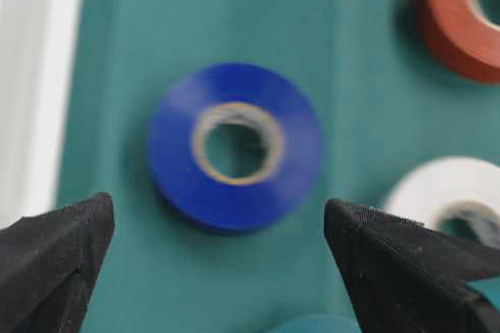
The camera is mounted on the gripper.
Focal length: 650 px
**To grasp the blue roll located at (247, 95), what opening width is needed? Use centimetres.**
7.4 centimetres.

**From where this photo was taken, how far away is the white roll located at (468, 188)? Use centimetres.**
28.1 centimetres.

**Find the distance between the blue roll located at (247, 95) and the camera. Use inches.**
11.1 inches.

